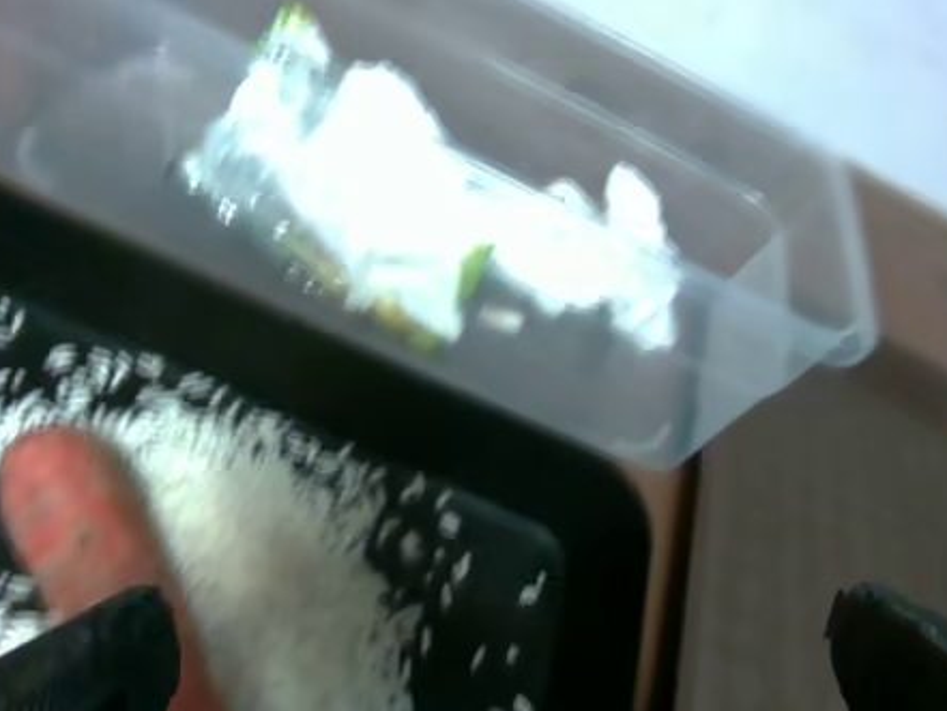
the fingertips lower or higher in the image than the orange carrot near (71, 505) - lower
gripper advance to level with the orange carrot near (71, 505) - 0.068 meters
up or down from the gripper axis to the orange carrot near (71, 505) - down
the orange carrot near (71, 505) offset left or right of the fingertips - 0.105 meters left
